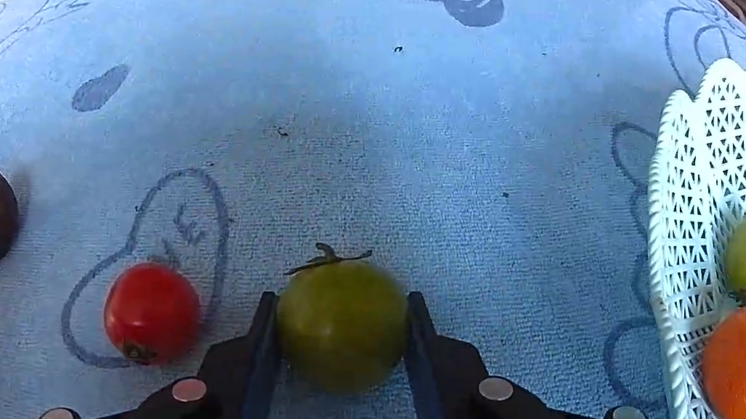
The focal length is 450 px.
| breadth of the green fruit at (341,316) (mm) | 33 |
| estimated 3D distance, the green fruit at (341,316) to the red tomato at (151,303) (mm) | 52 |
